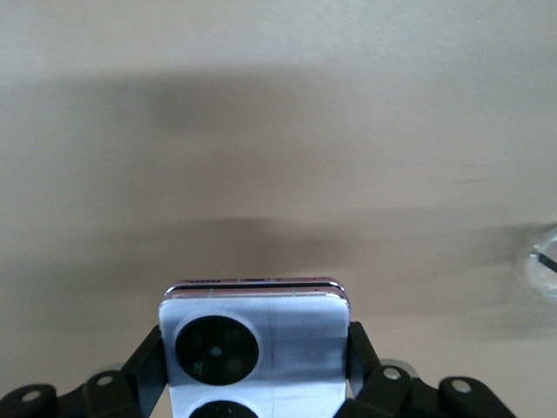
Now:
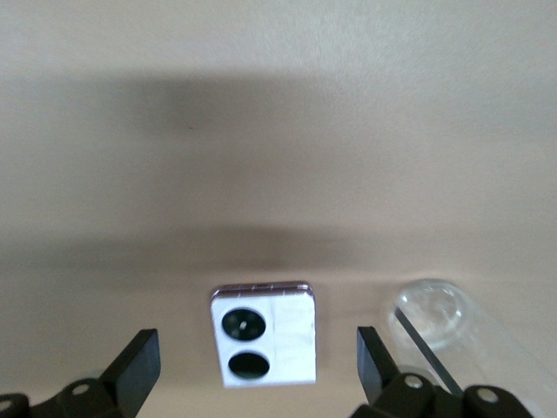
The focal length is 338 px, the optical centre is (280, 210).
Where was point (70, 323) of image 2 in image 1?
hidden
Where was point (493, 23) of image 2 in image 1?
out of view
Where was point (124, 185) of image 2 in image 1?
[256, 133]
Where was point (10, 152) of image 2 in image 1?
[138, 104]
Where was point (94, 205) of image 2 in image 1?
[222, 158]
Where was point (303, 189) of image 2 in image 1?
[449, 124]
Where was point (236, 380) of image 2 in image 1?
hidden
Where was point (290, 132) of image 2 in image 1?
[441, 59]
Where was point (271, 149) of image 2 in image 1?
[419, 80]
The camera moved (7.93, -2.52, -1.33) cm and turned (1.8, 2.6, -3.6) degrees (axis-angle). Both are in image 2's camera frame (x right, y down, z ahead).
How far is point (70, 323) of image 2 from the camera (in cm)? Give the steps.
Match in image 1: hidden, so can't triangulate
Depth ≈ 25.5 cm
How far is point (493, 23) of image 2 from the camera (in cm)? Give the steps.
Match in image 1: out of view, so can't triangulate
Depth ≈ 18.3 cm
